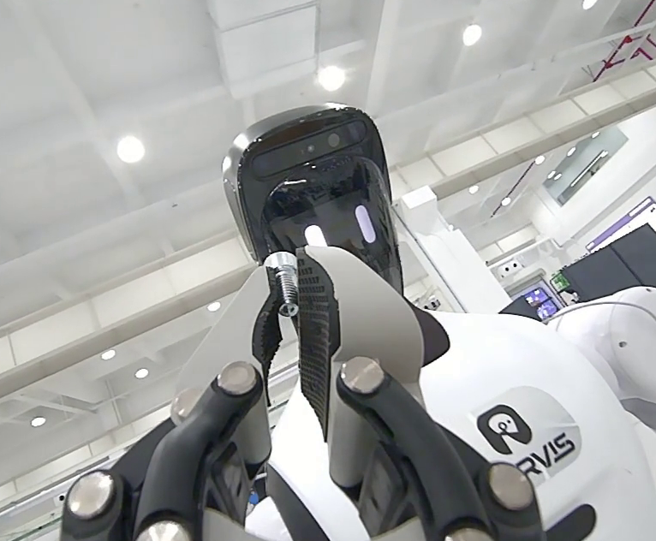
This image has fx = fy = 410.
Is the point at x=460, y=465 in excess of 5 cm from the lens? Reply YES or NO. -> YES
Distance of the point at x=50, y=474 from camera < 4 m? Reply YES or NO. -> NO
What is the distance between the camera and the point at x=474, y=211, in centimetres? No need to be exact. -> 722
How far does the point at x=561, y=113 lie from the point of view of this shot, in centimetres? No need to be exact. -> 622
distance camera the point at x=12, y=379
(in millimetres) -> 4702
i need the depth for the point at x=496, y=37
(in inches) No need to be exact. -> 197
